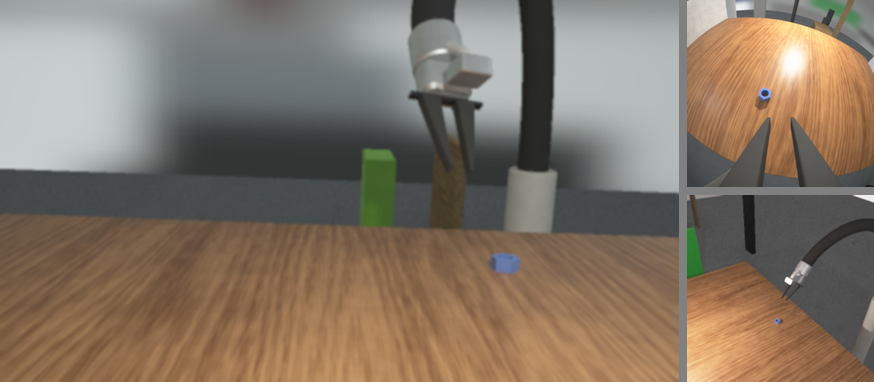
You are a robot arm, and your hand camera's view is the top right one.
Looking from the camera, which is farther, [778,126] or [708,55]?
[708,55]

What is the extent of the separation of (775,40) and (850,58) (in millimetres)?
408

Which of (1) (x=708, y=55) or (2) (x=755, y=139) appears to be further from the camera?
(1) (x=708, y=55)

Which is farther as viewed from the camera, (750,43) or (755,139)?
(750,43)

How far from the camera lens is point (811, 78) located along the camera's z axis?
253 millimetres

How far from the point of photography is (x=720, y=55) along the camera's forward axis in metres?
0.258

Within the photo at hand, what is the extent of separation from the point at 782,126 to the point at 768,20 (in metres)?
0.614

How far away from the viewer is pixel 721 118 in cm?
16.9

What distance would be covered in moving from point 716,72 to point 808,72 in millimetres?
283

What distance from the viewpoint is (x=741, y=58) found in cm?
25.6

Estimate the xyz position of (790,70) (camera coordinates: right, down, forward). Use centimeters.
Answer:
(2.8, -6.5, 25.5)

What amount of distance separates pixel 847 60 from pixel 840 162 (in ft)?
1.471

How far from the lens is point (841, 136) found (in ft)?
0.597

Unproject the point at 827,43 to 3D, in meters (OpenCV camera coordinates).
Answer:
(0.250, -0.264, 0.390)

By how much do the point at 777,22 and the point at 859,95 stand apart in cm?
58.5

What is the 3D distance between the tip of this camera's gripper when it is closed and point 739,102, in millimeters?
136

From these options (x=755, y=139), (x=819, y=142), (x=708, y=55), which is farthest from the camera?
(x=708, y=55)

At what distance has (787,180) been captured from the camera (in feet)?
1.977

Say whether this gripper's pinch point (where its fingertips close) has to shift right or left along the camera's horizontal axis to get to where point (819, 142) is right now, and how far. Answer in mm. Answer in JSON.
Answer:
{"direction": "right", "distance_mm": 89}

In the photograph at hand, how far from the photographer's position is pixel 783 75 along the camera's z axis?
0.244 m

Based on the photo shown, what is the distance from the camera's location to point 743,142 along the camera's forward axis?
0.510 ft

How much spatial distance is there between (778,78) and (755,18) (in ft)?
1.776

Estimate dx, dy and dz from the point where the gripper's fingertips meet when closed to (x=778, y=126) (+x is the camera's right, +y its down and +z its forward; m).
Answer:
(-0.003, 0.037, 0.086)

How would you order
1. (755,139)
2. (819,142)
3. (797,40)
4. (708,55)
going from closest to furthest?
(755,139), (819,142), (708,55), (797,40)

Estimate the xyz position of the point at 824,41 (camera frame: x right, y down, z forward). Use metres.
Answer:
(0.240, -0.282, 0.398)

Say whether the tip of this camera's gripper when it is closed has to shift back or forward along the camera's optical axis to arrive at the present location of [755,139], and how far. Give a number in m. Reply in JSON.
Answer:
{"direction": "back", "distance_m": 0.037}

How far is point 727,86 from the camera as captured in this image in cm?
20.6
